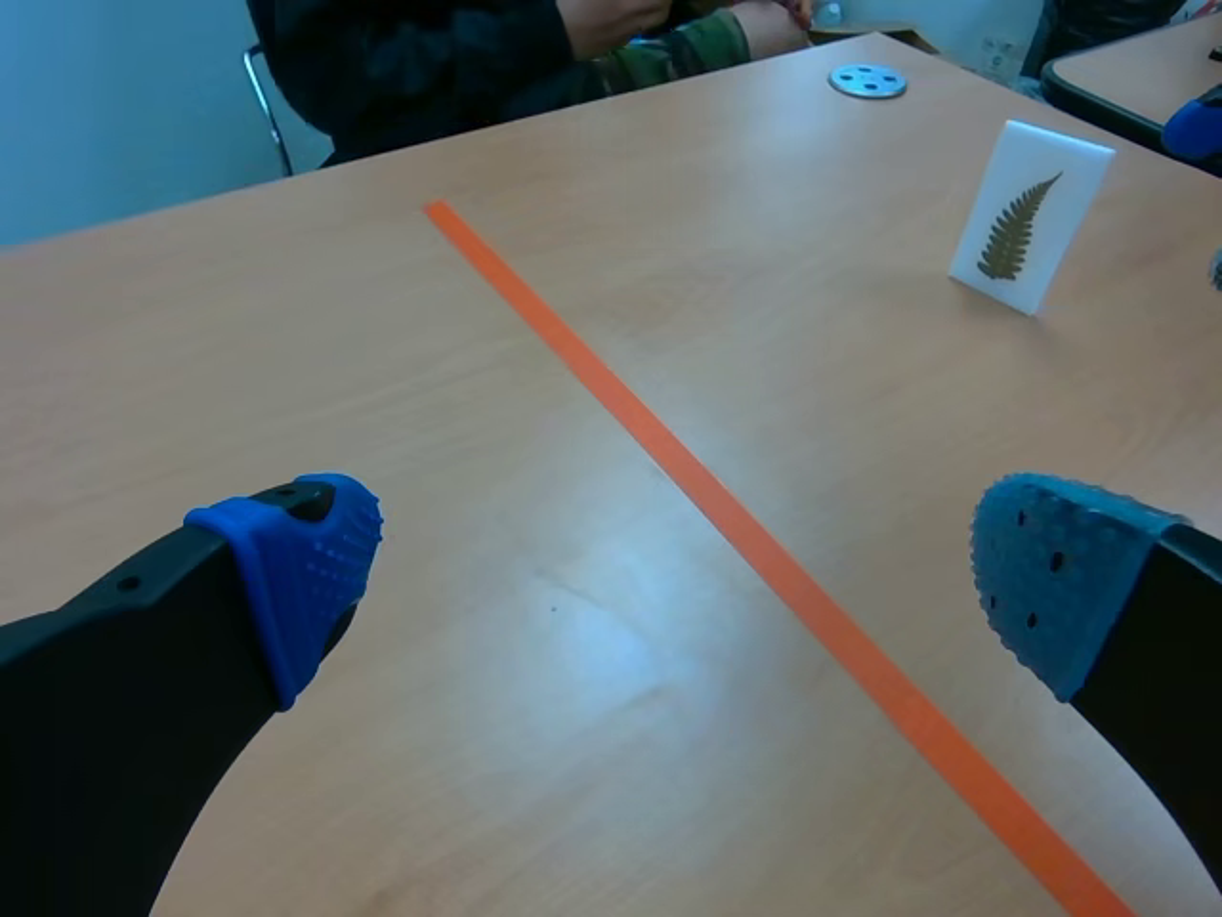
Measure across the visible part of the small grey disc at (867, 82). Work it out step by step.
Actual size: about 7.1 cm
Edges: (829, 82), (905, 82)
Apparent size = 905 - 829 = 76 px
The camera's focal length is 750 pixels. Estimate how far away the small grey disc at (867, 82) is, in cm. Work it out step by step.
Distance from the camera = focal length * actual size / apparent size = 750 * 7.1 / 76 = 70.1 cm
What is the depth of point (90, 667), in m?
0.066
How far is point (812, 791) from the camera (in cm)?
28.3
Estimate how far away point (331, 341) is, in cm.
44.2
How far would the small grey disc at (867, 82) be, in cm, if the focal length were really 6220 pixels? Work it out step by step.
Distance from the camera = focal length * actual size / apparent size = 6220 * 7.1 / 76 = 581.1 cm
